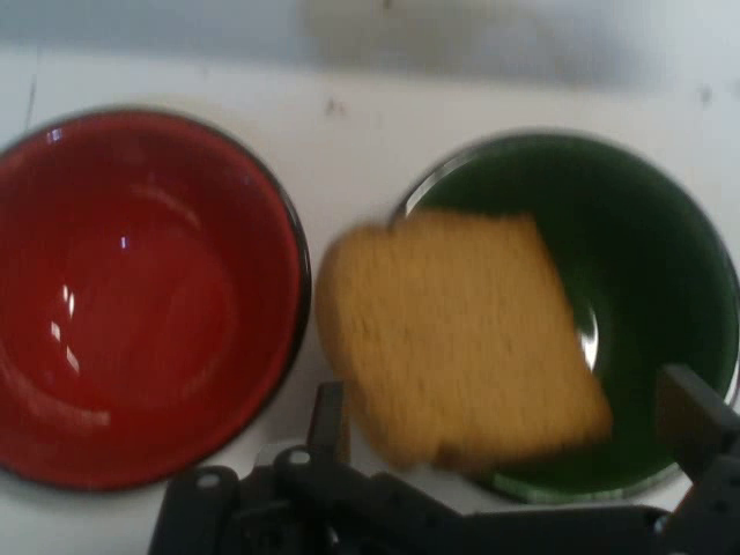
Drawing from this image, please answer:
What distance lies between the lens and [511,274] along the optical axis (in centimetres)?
29.1

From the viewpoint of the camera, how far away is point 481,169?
298 millimetres

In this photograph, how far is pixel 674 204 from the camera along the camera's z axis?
30.0 centimetres

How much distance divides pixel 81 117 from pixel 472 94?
194 millimetres

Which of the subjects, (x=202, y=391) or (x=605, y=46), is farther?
(x=605, y=46)

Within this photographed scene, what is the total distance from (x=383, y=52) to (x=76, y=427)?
0.240 metres

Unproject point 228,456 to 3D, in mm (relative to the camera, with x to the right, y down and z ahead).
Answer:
(-65, 82, 320)

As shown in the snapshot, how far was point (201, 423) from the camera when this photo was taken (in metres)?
0.299

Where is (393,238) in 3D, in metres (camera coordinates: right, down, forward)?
(0.009, -0.015, 0.270)

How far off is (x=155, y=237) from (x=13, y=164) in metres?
0.068

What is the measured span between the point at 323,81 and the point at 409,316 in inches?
6.71

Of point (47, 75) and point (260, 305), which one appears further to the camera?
point (47, 75)

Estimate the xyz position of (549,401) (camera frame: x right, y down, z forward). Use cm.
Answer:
(6.9, 4.8, 27.1)

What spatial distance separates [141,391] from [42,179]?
102 mm

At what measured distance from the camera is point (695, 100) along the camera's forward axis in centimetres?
37.7

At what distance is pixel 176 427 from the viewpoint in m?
0.307

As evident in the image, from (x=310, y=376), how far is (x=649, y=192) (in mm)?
173

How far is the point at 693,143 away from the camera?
1.215ft

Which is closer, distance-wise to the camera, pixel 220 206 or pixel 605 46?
pixel 220 206

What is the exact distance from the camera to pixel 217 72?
37.3 cm

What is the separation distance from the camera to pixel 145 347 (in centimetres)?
32.3
